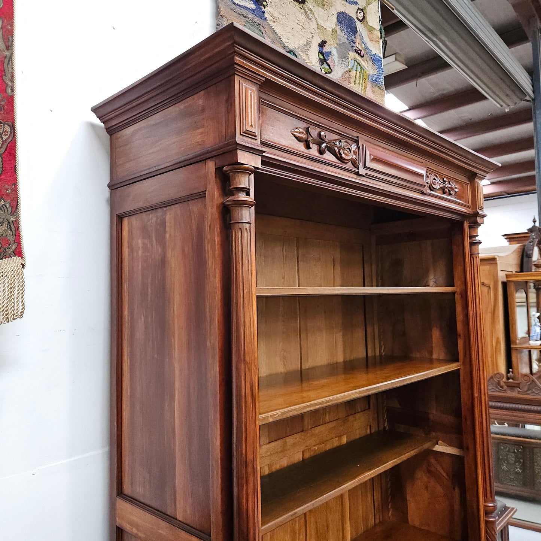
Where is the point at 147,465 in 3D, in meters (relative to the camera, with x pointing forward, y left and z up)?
(1.12, 0.29, -0.46)

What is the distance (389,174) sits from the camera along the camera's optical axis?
4.57 feet

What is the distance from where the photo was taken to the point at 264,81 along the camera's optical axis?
3.28 feet

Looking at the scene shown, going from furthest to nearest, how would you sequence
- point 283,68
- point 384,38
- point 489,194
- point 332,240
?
point 489,194, point 384,38, point 332,240, point 283,68

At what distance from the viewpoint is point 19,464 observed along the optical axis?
1.08 meters

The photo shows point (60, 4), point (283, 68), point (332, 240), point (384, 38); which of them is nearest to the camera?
point (283, 68)

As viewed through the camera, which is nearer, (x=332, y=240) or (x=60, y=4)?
(x=60, y=4)

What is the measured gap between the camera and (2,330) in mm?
1079

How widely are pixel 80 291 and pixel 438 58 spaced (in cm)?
303

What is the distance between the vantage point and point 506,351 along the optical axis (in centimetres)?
343

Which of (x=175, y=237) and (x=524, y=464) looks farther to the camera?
(x=524, y=464)

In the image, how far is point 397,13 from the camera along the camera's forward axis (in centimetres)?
220

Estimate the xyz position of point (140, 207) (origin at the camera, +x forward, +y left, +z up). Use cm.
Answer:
(116, 32, 15)

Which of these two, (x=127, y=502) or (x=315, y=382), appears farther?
(x=315, y=382)

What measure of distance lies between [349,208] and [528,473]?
199cm

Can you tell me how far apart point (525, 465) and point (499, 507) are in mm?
1098

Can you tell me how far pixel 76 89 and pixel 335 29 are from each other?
1.02m

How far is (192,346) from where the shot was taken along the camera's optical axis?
101 centimetres

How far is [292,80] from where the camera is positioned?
1.05 metres

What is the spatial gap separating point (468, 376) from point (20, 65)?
1.74m

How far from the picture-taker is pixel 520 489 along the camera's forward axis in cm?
270

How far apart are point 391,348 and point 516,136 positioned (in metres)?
3.98

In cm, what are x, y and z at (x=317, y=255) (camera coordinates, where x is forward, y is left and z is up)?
(177, -18, 6)
